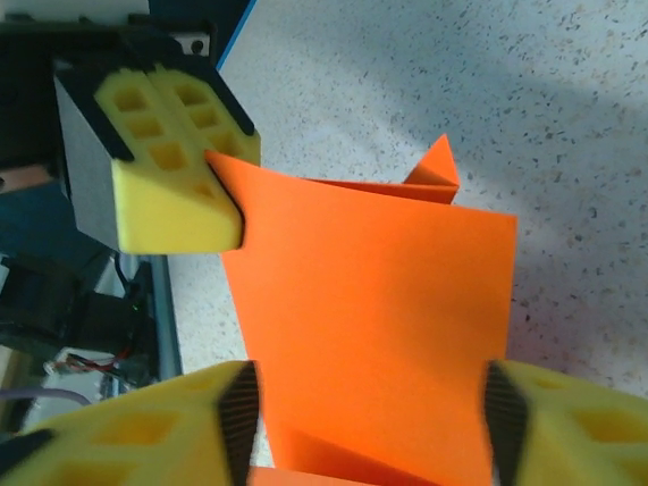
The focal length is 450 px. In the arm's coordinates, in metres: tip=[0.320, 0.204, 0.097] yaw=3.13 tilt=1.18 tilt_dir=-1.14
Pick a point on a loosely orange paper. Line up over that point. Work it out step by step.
Loosely orange paper: at (371, 292)
Where the gripper would land: (455, 397)
Gap right in the image ≈ -0.006 m
Gap up in the image ≈ 0.024 m
Image right, in the arm's axes = (cos(yaw), sin(yaw)) = (cos(3.13), sin(3.13)) = (-1.000, 0.012)
Image up, in the arm's axes = (-sin(yaw), cos(yaw)) = (-0.012, -1.000)
Move = gap right × image right + gap up × image up = -0.006 × (-1.000, 0.012) + 0.024 × (-0.012, -1.000) = (0.006, -0.024) m
Target = tip + move = (0.320, 0.204) + (0.006, -0.024) = (0.326, 0.180) m
Distance to move = √(0.006² + (-0.024)²) = 0.025 m
Lined up already (within 0.02 m)? 0.025 ≥ 0.02, so no
